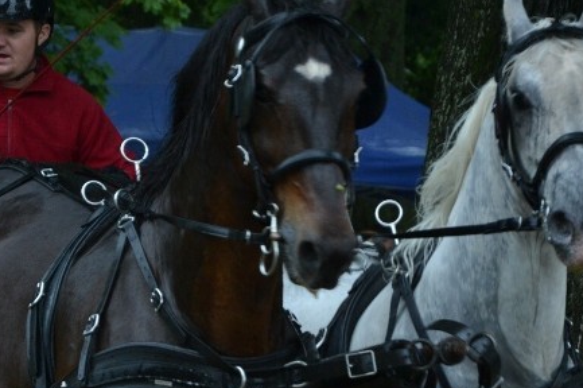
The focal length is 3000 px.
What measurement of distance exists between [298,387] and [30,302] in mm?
1231

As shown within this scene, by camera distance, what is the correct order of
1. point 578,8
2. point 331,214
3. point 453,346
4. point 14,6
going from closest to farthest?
point 331,214 < point 453,346 < point 14,6 < point 578,8

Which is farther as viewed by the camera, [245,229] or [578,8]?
[578,8]

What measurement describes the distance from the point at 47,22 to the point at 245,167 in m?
3.01

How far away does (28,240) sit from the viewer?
9095 mm

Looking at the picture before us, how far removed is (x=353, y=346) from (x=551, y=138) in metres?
1.51

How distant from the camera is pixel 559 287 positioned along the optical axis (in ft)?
28.2

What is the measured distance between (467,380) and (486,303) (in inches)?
9.6

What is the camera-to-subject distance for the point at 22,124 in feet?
34.0

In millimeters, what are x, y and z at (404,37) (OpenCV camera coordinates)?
(1349, -1871, 35866)

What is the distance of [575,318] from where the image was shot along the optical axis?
12650mm

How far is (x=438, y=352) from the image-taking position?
322 inches

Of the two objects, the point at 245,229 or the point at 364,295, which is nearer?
the point at 245,229

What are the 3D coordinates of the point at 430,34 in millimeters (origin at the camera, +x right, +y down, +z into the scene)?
(1834, -2110, 39764)

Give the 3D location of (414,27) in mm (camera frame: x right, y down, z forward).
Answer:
(1617, -2194, 39682)

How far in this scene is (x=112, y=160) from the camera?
10.6 meters

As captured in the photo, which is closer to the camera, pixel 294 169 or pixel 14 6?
pixel 294 169

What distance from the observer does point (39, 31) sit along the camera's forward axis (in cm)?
1021

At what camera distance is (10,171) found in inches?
389

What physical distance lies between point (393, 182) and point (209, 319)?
1863cm

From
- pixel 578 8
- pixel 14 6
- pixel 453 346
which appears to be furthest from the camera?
pixel 578 8

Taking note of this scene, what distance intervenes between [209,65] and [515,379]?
1.51m

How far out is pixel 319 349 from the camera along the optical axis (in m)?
9.42
